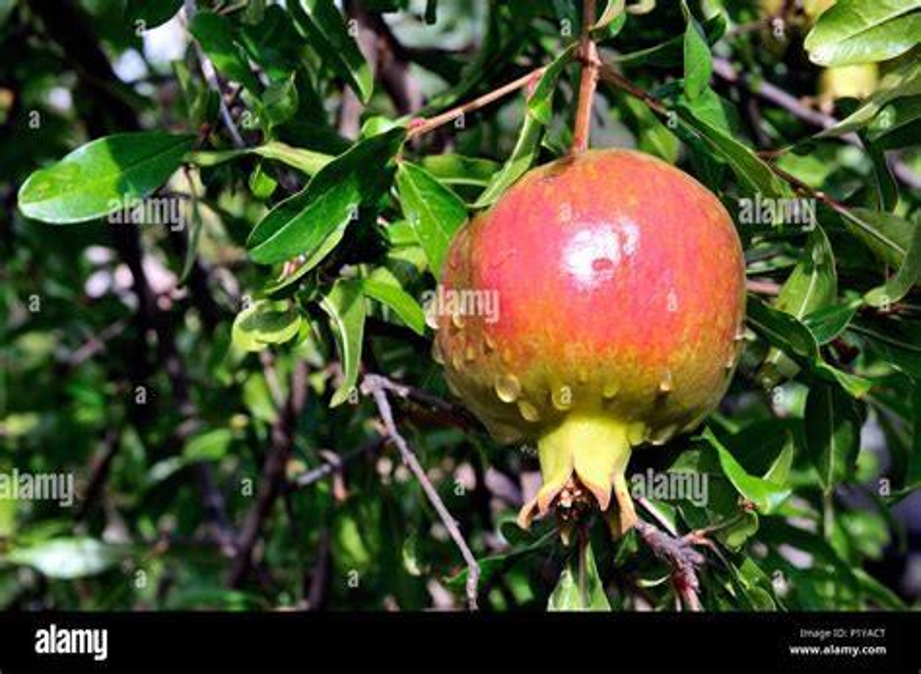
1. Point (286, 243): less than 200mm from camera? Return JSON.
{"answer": false}
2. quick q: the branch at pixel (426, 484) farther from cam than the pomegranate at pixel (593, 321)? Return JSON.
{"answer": true}
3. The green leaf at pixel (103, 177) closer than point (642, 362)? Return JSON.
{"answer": false}
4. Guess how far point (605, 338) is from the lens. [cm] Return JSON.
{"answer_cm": 44.7}
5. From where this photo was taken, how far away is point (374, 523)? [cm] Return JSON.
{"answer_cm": 73.1}
